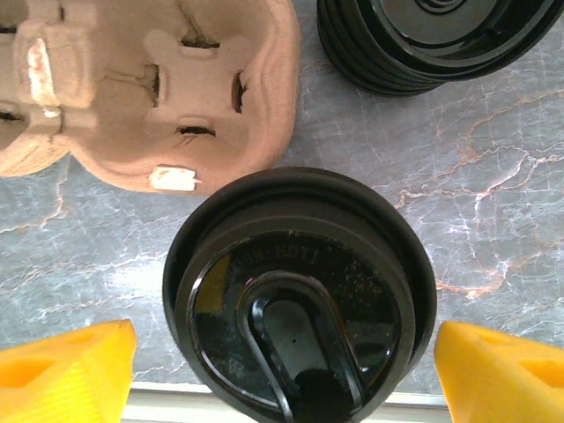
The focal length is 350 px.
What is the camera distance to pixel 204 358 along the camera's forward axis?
106mm

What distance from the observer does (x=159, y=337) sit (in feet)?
0.80

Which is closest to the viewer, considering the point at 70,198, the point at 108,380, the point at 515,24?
the point at 108,380

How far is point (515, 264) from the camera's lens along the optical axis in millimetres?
225

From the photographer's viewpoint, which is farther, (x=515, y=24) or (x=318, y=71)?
(x=318, y=71)

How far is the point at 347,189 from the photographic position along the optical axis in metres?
0.10

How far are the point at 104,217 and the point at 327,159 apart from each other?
15.3cm

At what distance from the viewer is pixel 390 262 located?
3.65 inches

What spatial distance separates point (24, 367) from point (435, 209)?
0.705 ft

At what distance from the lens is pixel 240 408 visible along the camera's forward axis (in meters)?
0.11

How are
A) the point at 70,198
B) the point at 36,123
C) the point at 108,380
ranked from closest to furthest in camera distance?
the point at 108,380
the point at 36,123
the point at 70,198

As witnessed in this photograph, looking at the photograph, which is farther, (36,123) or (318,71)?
(318,71)

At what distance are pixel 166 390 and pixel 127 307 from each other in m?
0.07

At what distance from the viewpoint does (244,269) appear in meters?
0.10

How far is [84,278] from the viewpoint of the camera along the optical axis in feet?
0.78

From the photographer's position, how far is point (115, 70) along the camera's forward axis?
163 millimetres

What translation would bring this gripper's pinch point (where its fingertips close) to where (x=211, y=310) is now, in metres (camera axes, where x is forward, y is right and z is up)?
(0.007, -0.022, 0.005)

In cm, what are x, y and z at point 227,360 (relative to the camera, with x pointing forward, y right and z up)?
(10.5, -1.8, -4.7)

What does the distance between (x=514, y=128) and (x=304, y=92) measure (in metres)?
0.13

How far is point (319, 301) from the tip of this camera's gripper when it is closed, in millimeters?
13

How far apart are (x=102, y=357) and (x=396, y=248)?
8.1 centimetres

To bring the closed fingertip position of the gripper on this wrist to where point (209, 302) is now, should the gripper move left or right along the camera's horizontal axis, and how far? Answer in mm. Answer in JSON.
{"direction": "left", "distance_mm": 23}

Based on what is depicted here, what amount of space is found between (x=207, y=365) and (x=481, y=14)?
176mm

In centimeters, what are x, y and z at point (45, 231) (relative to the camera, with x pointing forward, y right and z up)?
(23.2, -16.4, -1.5)

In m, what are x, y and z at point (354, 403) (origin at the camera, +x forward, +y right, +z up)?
(0.100, 0.020, -0.057)

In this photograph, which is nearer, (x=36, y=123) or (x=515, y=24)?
(x=515, y=24)

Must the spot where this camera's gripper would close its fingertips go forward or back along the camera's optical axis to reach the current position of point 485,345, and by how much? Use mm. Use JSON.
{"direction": "back", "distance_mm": 18}
